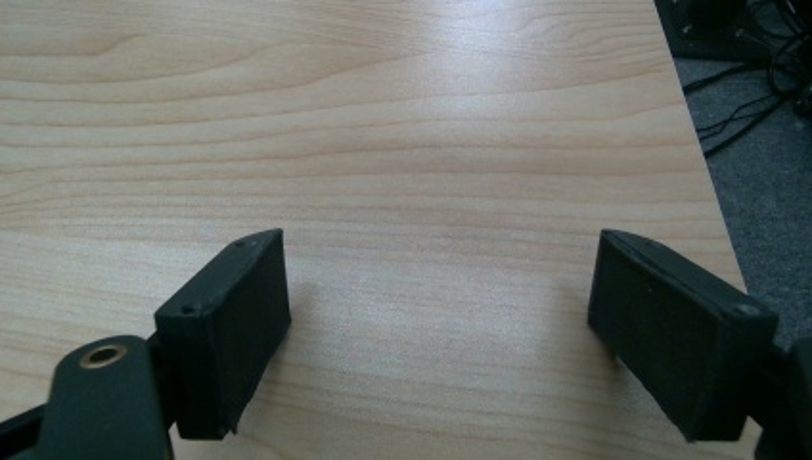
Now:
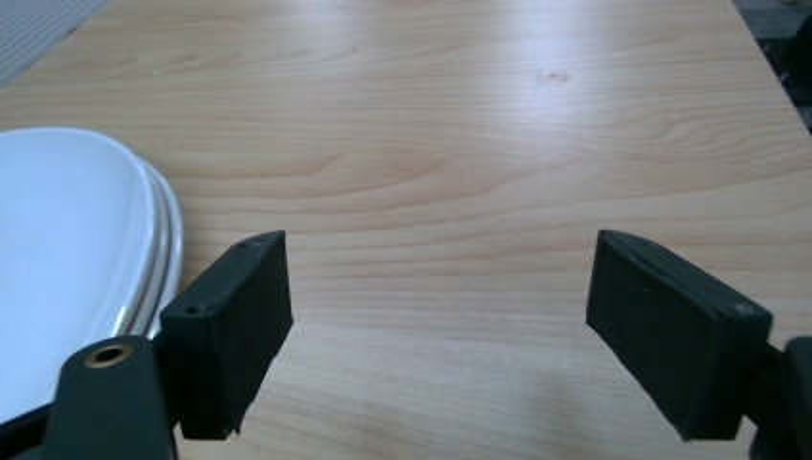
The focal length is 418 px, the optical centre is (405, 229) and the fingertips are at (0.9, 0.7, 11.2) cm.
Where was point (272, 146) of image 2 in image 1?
[48, 18]
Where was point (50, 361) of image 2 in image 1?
out of view
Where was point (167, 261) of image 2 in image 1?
out of view
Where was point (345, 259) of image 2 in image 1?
[118, 159]
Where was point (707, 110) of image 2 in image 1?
[572, 6]
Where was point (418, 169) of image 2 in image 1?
[234, 55]
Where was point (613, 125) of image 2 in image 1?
[470, 16]
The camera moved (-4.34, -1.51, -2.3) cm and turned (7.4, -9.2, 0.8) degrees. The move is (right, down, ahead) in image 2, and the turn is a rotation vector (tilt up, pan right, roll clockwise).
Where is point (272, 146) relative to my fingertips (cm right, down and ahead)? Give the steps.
Same point in image 1: (48, 18)
Lens distortion: small
Without the rotation = (48, 18) rotated by (-7.4, 9.2, -0.8) degrees = (162, 104)
Disparity in x = 162 - 272 = -110 px
Pixels from centre = 162 - 405 = -243 px
Depth = (focal length · move right - pixels from centre · move ahead) / disparity = (418 · (-4.34) - (-243) · (-2.3)) / (-110) = (-1814.12 - 558.9) / (-110) = -2373.02 / (-110) = 21.6 cm
Right of the camera = (x - centre x) · depth / focal length = (272 - 405) · 21.6 / 418 = -6.9 cm
Down from the camera = (y - centre y) · depth / focal length = (146 - 229) · 21.6 / 418 = -4.3 cm
Offset = (right, down, depth) - fingertips = (-6.9, -4.3, 21.6) - (0.9, 0.7, 11.2) = (-7.8, -5.0, 10.4) cm
Would the fingertips close on that exact spot? no
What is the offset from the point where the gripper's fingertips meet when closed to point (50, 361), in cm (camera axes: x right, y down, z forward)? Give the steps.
Same point in image 1: out of view, so can't triangulate
Estimated depth ≈ 14.5 cm
Right of the camera = (x - centre x) · depth / focal length = (50 - 405) · 14.5 / 418 = -12.3 cm
Down from the camera = (y - centre y) · depth / focal length = (361 - 229) · 14.5 / 418 = 4.6 cm
Offset = (right, down, depth) - fingertips = (-12.3, 4.6, 14.5) - (0.9, 0.7, 11.2) = (-13.2, 3.9, 3.3) cm
Would the fingertips close on that exact spot? no
